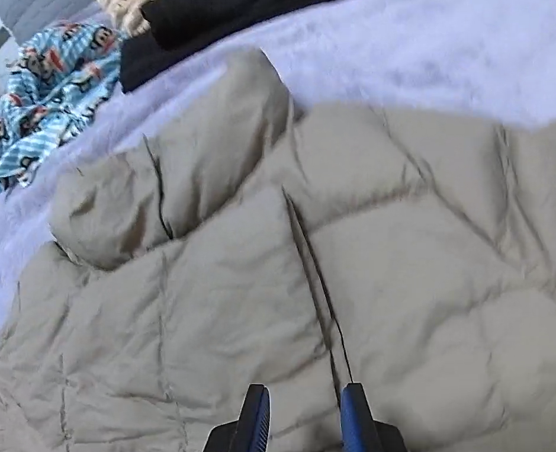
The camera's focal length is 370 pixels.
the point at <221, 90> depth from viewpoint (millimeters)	237
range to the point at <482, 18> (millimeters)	301
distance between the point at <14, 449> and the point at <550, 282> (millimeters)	390
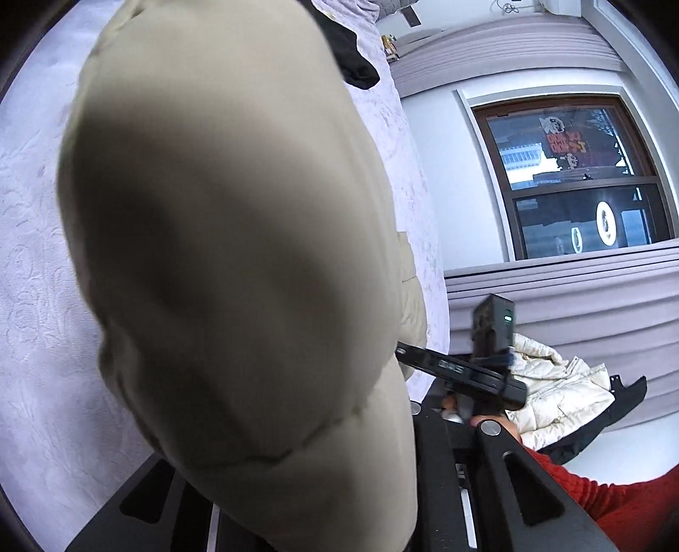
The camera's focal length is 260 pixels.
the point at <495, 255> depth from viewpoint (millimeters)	1247
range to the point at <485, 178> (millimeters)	1252
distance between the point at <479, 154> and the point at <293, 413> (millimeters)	1682
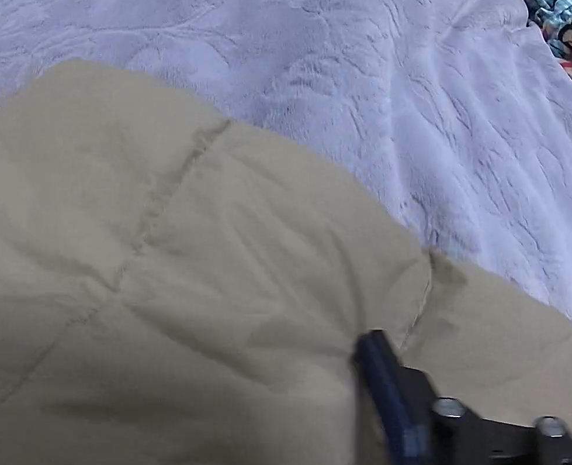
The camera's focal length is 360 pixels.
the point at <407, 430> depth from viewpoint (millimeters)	66
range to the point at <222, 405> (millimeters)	86
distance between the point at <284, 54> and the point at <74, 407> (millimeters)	186
